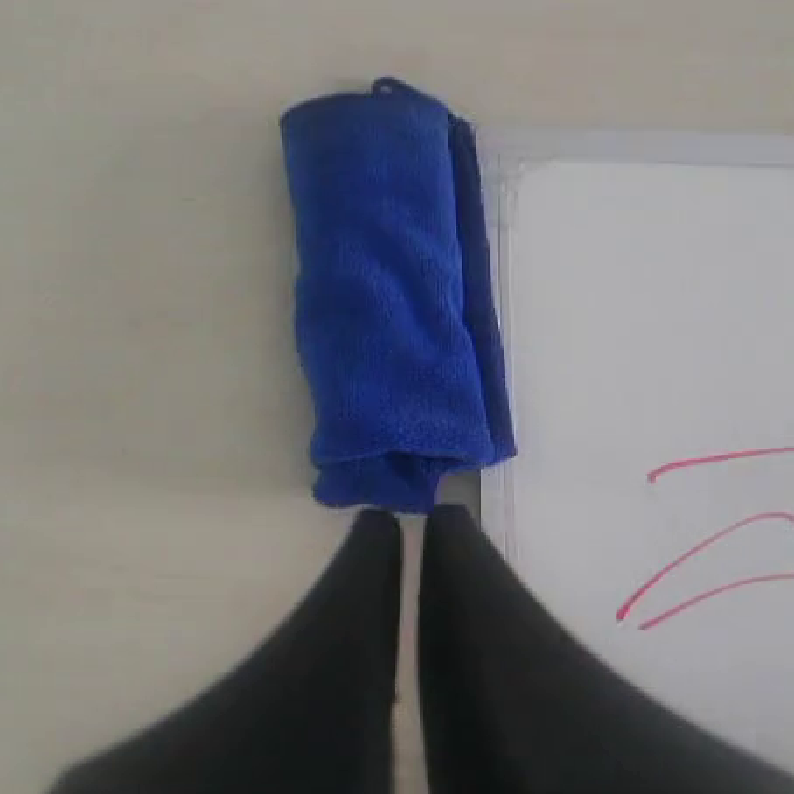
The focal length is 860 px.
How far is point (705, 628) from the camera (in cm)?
33.3
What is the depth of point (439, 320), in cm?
31.4
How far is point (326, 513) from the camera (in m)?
0.33
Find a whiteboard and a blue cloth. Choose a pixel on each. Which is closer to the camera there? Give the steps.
Whiteboard: pixel (733, 315), depth ≈ 35.9 cm
Blue cloth: pixel (387, 296), depth ≈ 31.0 cm
Depths: 31.0 < 35.9
Closer: blue cloth
